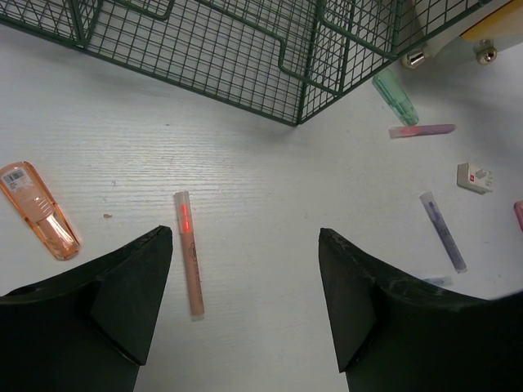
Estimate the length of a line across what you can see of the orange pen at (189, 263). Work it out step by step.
Physical size ≈ 11.9 cm
Opposite edges: (180, 192), (197, 318)
Apparent size = √((197 - 180)² + (318 - 192)²) = 127 px
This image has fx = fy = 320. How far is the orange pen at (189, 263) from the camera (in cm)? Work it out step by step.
Depth = focal length × physical size / apparent size = 320 × 11.9 / 127 = 30.0 cm
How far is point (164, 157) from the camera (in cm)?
30.5
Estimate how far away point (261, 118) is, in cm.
34.9
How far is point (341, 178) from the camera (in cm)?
37.9
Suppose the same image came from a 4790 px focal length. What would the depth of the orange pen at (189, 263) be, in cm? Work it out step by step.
Depth = focal length × physical size / apparent size = 4790 × 11.9 / 127 = 448.8 cm
